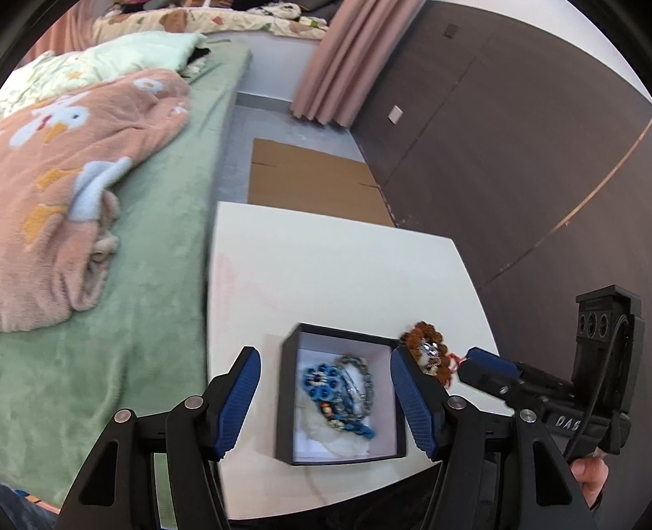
Camera distance of the black jewelry box (cm)? Roughly is fine. Answer in a sentence. If something is missing from the image, reply none.

The range from the camera to the black jewelry box is 19 cm.

How much distance separates the camera from the dark wall panel near (512, 149) (cm)? Roughly is fine. Answer in a sentence. If something is missing from the image, reply none.

The camera sees the dark wall panel near (512, 149) at a depth of 63 cm.

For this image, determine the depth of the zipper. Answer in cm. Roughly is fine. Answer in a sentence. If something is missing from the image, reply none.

none

How far does the camera sit from pixel (367, 354) (cm)? Roughly is fine. Answer in a sentence.

From the viewpoint of this photo, pixel (367, 354) is 26 cm away.

Does the photo show a flat cardboard sheet? (yes/no)

Yes

Verify: pixel (422, 140) has smaller depth from the camera than the green sheet near (144, 259). (yes/no)
If something is missing from the image, reply none.

No

Is pixel (510, 162) less than 40 cm from the camera? (yes/no)

No

